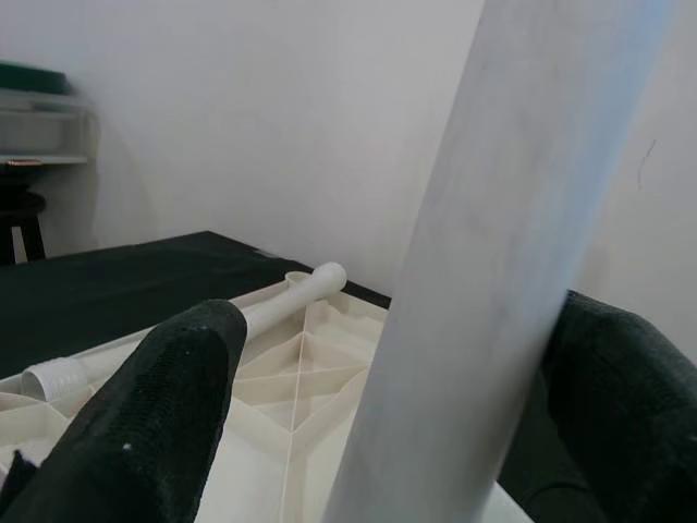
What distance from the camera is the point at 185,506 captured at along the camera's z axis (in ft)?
0.22

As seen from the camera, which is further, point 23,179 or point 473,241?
point 23,179

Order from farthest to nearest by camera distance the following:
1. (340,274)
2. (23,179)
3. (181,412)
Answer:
1. (23,179)
2. (340,274)
3. (181,412)

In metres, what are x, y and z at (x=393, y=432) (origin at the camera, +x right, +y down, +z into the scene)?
(0.008, 0.032, 0.084)

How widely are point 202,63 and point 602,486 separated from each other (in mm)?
887

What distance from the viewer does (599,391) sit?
7.1 centimetres

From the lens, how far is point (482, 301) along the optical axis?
7.6 cm

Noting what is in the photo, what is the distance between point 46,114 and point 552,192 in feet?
3.36

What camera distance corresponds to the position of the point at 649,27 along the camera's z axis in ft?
0.23

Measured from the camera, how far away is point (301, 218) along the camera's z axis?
32.10 inches

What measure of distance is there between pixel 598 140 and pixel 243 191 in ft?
2.68

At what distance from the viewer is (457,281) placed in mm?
77

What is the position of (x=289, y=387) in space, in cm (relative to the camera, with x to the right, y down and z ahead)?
(-6.3, 12.9, 45.4)

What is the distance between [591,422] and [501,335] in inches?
0.79

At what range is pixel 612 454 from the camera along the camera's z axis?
69 mm

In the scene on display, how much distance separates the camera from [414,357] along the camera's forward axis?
0.08 metres

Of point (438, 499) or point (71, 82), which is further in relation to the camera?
point (71, 82)

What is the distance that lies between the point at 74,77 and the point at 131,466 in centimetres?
110.0

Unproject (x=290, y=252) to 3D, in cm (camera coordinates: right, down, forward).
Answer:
(-11.4, -1.8, 83.9)

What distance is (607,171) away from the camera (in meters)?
0.07

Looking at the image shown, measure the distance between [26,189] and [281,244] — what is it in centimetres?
53.8

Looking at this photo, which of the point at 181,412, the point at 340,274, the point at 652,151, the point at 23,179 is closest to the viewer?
the point at 181,412
